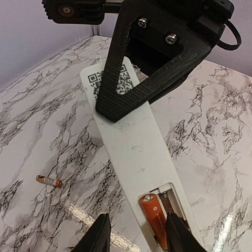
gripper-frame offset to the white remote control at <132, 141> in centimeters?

0.3 left, 3.8 up and 2.9 forward

